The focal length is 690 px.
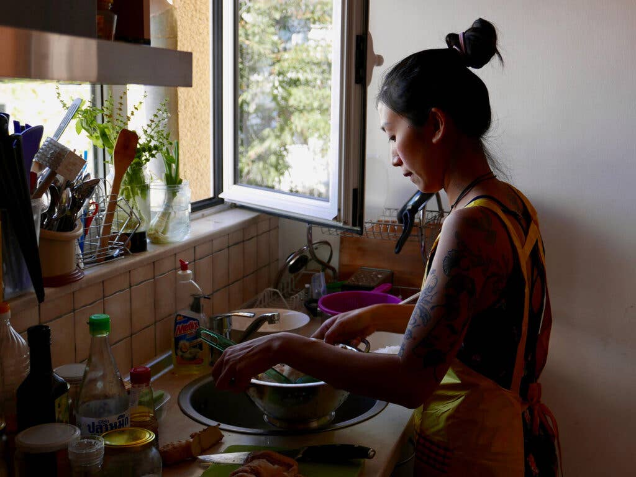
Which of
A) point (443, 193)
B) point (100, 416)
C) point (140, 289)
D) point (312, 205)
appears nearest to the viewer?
point (100, 416)

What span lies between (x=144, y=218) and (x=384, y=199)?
951 mm

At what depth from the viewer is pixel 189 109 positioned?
7.42 feet

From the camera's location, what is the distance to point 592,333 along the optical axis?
2213 millimetres

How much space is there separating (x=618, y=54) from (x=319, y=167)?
0.96 m

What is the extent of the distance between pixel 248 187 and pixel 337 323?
0.80 m

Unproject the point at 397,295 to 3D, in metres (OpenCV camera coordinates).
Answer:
(0.26, 0.19, 2.30)

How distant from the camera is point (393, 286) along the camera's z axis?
7.62 feet

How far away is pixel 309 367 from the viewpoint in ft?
3.88

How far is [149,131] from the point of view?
6.87 ft

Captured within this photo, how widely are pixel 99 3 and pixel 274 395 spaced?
2.47 feet

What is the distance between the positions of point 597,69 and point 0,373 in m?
1.83

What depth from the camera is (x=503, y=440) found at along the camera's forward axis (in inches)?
49.1

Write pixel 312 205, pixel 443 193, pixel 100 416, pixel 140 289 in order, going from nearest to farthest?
pixel 100 416 < pixel 140 289 < pixel 312 205 < pixel 443 193

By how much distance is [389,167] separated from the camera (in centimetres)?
236

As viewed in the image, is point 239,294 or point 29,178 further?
point 239,294

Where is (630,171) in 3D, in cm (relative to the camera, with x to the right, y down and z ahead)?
(95, -21, 210)

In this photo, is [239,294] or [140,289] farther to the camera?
[239,294]

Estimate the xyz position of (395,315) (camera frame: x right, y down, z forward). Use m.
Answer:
(0.17, 0.17, 1.54)

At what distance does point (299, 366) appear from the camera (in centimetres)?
120

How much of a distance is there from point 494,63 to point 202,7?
0.96 m

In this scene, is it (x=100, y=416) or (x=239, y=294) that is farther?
(x=239, y=294)

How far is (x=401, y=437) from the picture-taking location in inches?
52.5
